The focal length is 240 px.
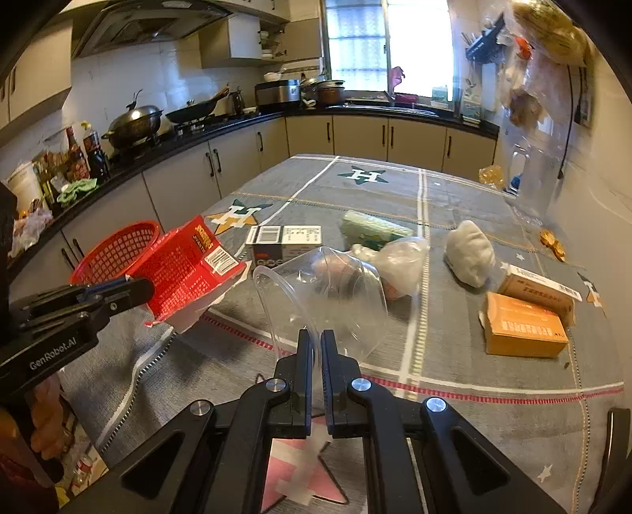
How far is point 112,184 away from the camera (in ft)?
1.959

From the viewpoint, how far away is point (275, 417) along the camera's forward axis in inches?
2.60

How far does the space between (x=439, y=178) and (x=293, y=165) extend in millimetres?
339

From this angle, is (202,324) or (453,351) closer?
(453,351)

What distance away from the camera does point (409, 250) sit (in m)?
0.187

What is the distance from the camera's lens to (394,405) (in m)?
0.064

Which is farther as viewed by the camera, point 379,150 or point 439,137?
point 379,150

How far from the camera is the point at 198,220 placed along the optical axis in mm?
176

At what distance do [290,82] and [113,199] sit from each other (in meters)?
1.397

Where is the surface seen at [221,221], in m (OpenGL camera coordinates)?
(-0.138, 0.078, -0.346)

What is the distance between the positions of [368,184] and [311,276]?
34.6 centimetres

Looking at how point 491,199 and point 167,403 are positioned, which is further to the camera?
point 491,199

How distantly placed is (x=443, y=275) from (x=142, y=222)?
498 millimetres

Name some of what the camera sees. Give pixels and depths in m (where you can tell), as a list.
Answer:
- table [494, 380]: 0.143 m
- clear cup [328, 293]

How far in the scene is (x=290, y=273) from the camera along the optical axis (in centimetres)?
14.2

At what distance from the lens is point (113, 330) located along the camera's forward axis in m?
0.195

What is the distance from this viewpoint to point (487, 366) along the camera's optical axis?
6.04 inches

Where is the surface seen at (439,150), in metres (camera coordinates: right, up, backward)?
(0.784, 0.754, -1.198)
